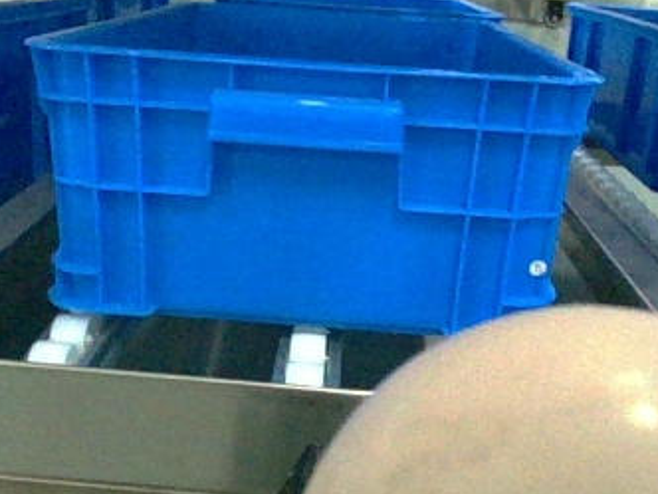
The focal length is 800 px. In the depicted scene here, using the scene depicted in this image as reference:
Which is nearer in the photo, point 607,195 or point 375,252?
point 375,252

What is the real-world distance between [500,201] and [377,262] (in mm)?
79

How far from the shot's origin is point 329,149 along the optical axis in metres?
0.441

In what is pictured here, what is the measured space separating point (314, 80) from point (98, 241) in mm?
158

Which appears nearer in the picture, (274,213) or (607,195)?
(274,213)

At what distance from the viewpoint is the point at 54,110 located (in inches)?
17.49

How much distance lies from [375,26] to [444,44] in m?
0.075

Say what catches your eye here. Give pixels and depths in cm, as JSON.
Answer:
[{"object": "tray", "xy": [296, 155], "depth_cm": 44.4}]

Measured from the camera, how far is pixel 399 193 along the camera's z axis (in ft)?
1.465

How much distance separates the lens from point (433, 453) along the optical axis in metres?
0.081

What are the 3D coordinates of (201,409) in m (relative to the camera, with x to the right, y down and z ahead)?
(-0.064, 0.081, 0.397)

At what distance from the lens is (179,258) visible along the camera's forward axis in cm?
47.4

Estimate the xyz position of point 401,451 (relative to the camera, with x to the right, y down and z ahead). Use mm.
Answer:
(8, 21, 83)

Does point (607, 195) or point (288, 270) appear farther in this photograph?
point (607, 195)

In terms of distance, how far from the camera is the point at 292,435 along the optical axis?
1.316 feet

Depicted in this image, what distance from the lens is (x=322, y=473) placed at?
0.093 meters

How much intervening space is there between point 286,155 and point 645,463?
0.379 m

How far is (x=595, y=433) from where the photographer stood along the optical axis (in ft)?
0.255
